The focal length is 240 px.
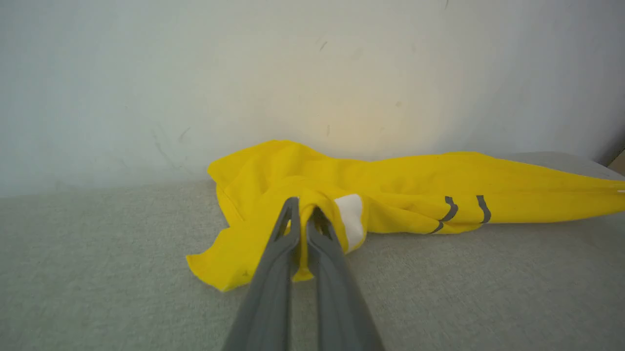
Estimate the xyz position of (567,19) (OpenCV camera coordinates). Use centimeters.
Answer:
(45.0, -26.5, 38.9)

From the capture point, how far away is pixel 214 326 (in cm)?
14.7

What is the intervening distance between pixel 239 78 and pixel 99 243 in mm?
251

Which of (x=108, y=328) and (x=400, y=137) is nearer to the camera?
(x=108, y=328)

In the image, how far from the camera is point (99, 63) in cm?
29.0

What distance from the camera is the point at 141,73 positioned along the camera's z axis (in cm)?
30.8

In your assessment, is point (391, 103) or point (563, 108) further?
point (563, 108)

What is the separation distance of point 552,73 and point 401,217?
1.746ft

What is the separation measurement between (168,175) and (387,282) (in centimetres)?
38.4

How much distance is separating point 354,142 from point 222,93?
0.24 m

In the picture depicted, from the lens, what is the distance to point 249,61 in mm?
328

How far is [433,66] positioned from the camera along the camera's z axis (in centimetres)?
39.2

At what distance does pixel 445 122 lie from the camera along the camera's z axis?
1.547ft

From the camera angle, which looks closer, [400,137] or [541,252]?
[541,252]

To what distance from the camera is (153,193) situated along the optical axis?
0.861 ft

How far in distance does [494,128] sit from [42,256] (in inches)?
28.25

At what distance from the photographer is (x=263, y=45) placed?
12.55 inches

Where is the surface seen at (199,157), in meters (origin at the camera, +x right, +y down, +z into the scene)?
(-0.186, -0.020, 0.401)

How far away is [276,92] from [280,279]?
336mm

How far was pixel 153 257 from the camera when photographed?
0.618 ft

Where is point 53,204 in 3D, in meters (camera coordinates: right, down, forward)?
(-0.269, 0.037, 0.240)

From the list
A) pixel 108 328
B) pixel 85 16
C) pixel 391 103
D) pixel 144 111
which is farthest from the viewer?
pixel 391 103

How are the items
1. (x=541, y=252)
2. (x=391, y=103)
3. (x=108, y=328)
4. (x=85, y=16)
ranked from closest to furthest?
(x=108, y=328), (x=541, y=252), (x=85, y=16), (x=391, y=103)
